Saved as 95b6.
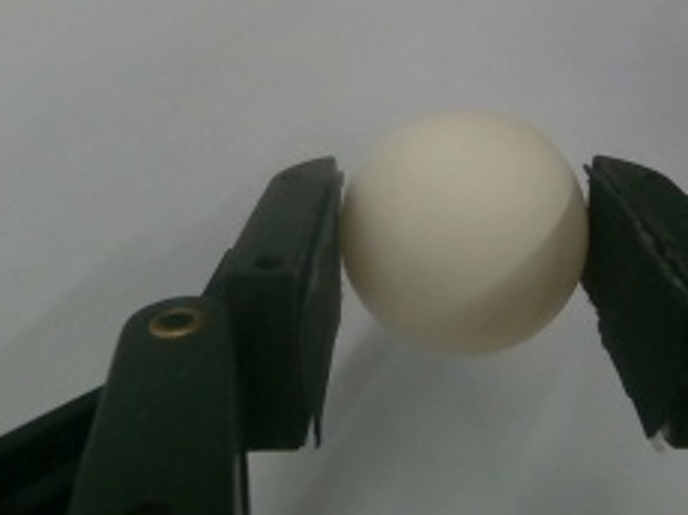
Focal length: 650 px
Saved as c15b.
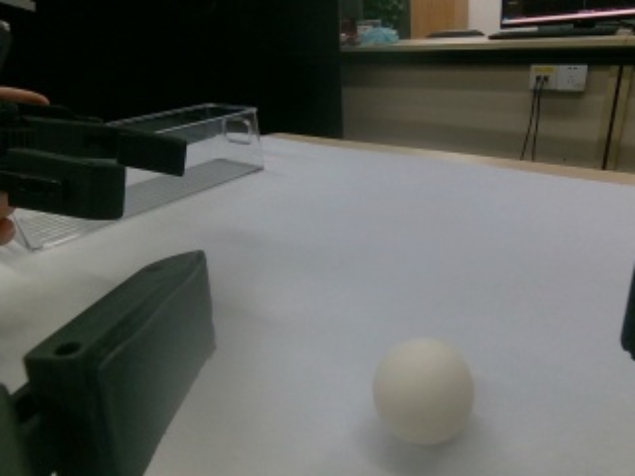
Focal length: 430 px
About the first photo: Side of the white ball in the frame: right.
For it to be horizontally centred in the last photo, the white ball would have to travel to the left.
